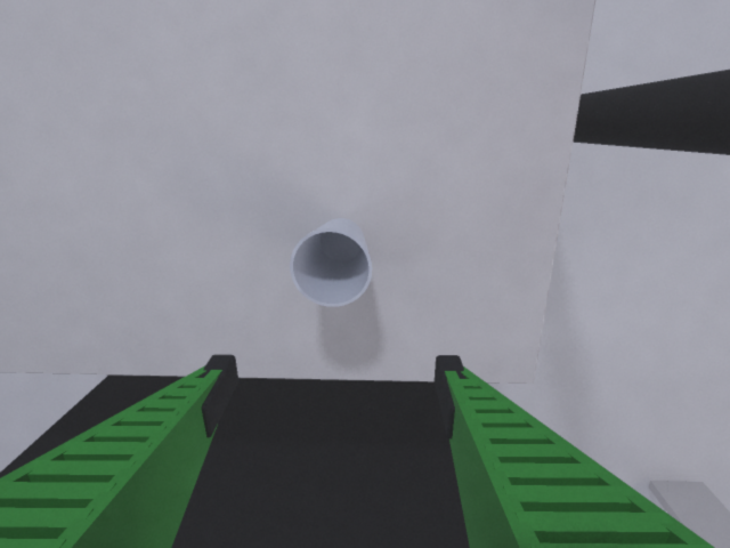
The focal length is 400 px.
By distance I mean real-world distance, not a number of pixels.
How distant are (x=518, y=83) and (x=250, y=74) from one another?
0.269 meters

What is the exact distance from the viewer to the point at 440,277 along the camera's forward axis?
0.473m

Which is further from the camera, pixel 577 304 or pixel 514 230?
pixel 577 304

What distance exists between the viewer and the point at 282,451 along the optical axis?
0.837 metres

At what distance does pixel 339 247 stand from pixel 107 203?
0.886 ft

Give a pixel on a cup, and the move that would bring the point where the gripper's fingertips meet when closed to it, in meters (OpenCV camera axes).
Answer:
(332, 264), offset (-0.029, -0.039, 0.341)

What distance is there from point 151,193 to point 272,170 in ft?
0.468

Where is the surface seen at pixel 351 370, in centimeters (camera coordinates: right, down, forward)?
(-1.7, 12.5, 52.3)

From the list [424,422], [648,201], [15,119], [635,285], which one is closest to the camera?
[15,119]

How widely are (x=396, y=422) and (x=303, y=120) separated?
0.716 meters

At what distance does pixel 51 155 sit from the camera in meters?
0.445

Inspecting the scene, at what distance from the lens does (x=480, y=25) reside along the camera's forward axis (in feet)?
1.260

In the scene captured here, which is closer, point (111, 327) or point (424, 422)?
point (111, 327)

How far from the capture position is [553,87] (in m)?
0.399

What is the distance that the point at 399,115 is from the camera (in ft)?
1.360

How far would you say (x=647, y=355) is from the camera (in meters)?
1.413

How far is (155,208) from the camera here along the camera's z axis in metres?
0.460

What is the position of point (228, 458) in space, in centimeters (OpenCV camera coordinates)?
(-27.8, 37.6, 82.1)
